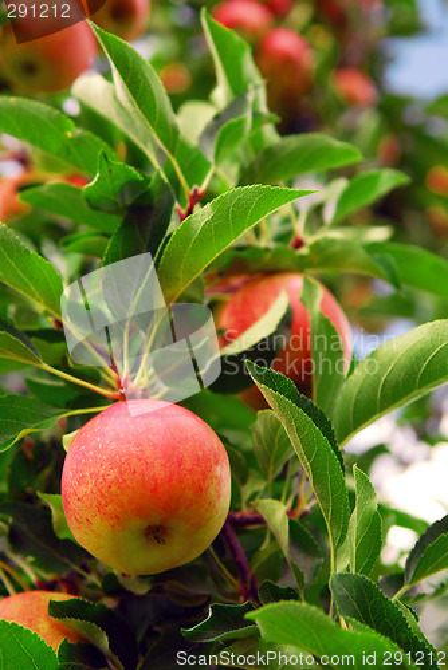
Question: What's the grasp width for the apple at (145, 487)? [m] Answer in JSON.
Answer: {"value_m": 0.074}

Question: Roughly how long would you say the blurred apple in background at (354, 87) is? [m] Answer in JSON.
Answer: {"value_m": 0.060}

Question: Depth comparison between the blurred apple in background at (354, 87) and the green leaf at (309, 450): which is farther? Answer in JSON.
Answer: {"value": "blurred apple in background"}

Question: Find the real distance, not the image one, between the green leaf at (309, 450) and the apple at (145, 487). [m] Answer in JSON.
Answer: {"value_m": 0.073}

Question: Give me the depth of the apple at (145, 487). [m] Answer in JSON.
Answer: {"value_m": 0.468}

